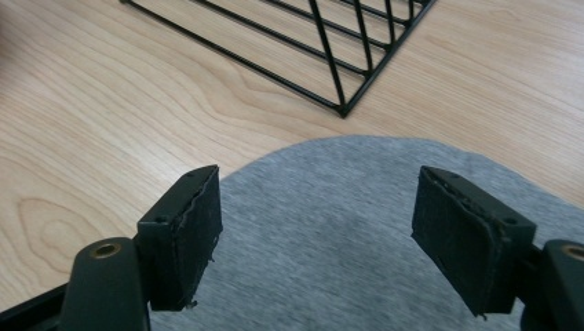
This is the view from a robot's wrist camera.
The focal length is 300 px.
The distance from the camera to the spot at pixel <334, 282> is 121 millimetres.
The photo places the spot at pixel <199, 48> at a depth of 195 millimetres.
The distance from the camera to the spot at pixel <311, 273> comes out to 122 millimetres.
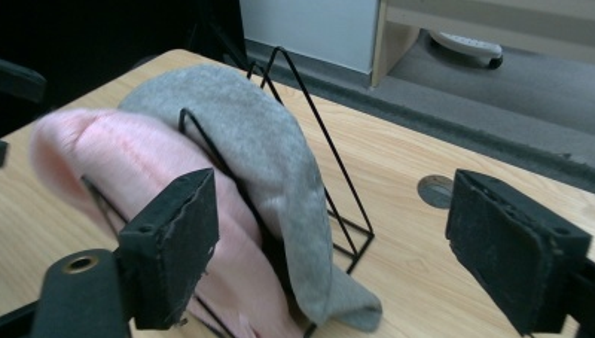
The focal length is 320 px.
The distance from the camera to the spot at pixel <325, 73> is 1602 millimetres.
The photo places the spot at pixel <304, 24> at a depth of 1502 millimetres.
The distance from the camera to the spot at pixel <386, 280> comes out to 292 millimetres.
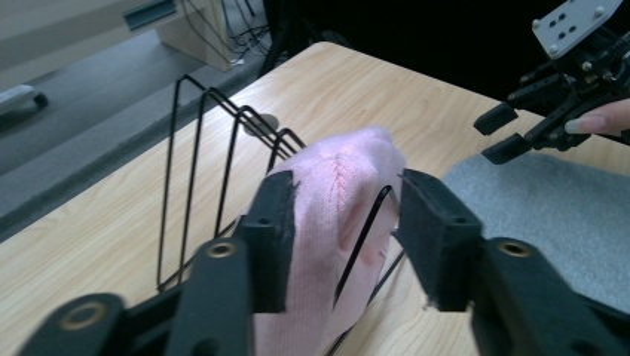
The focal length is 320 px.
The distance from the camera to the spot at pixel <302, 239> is 119 millimetres.
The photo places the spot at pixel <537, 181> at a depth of 366 millimetres.
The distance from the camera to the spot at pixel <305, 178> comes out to 128 millimetres.
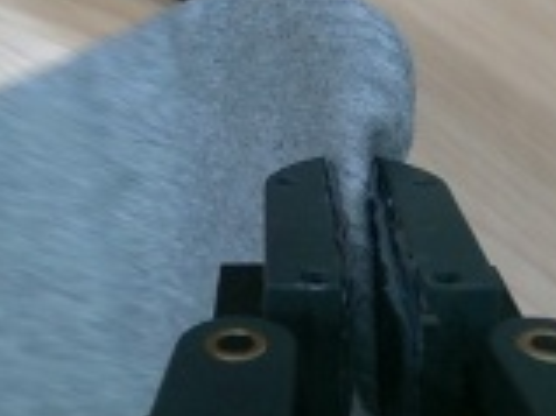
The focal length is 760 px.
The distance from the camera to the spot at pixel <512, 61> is 214 millimetres.
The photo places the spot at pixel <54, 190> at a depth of 200 millimetres.
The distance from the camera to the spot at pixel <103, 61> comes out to 213 millimetres.
